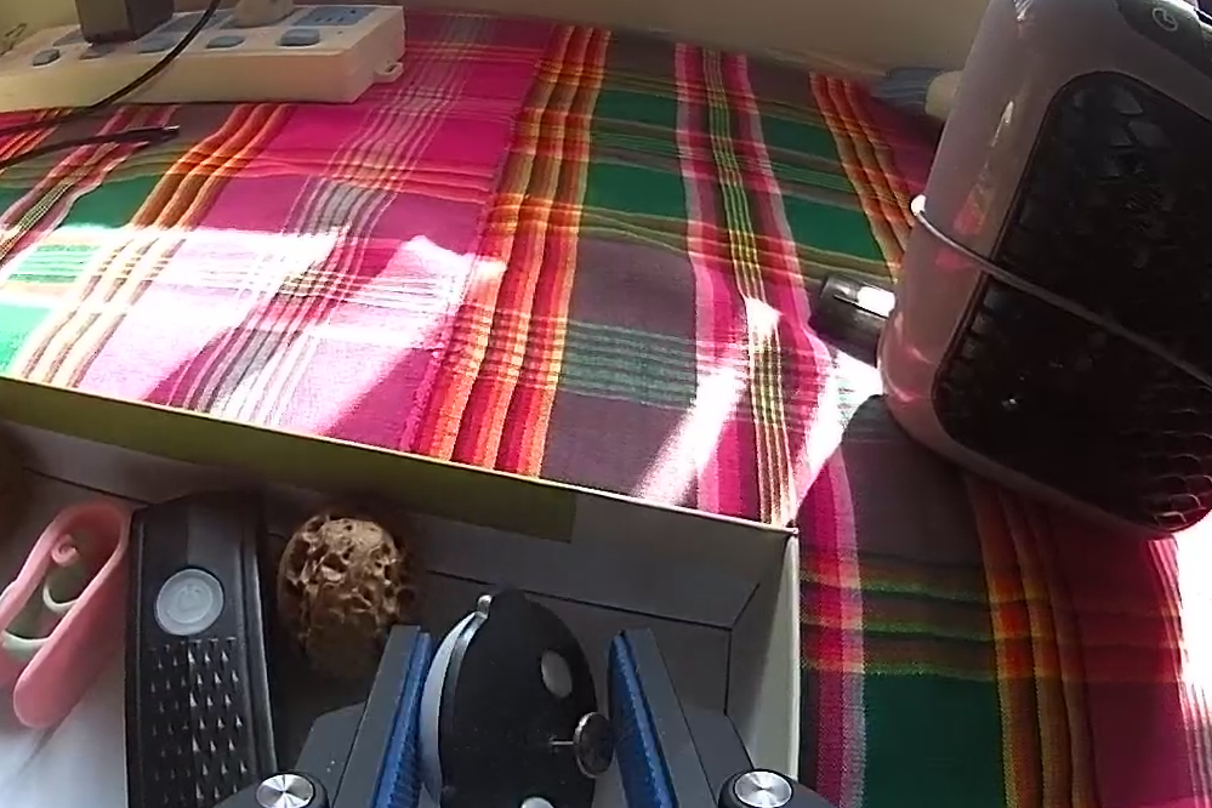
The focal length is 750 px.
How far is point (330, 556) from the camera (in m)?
0.12
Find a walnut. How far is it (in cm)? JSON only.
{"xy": [347, 570], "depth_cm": 11.9}
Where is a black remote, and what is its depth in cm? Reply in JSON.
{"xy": [199, 675], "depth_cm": 11.1}
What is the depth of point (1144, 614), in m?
0.15
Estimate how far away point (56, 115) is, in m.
0.31
